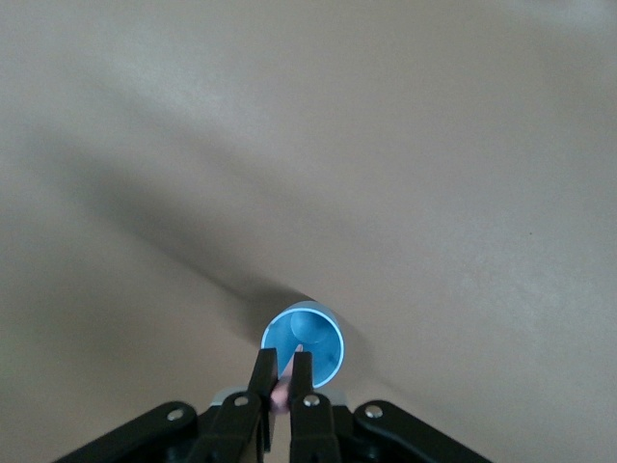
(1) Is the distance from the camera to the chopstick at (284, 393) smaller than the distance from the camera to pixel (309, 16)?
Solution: Yes.
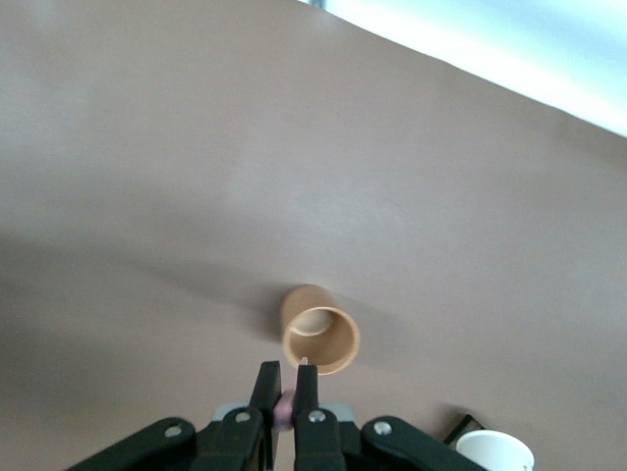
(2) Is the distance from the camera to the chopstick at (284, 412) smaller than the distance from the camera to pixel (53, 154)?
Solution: Yes.
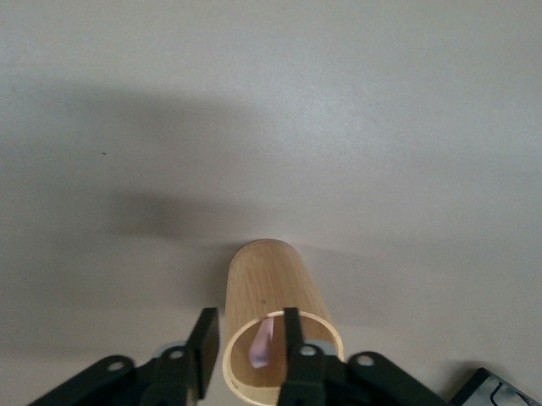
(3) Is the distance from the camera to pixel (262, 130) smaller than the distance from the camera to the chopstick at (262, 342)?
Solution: No.
